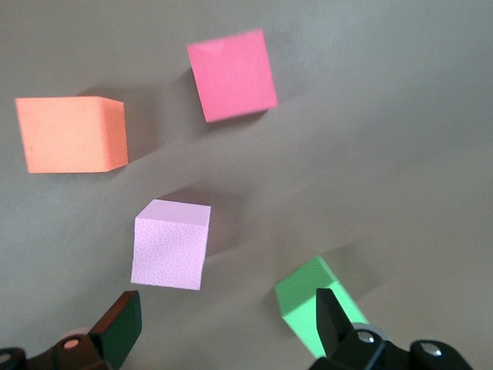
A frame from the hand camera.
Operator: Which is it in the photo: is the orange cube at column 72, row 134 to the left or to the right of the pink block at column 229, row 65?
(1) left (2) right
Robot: 1
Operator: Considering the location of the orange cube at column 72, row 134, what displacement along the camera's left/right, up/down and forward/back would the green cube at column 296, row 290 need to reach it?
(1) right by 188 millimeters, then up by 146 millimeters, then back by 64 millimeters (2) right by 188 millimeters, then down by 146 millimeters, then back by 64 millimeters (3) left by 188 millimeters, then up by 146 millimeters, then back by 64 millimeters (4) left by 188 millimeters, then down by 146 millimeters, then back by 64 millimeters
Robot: 3
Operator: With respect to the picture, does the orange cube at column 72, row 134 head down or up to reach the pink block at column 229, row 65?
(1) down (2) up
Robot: 2
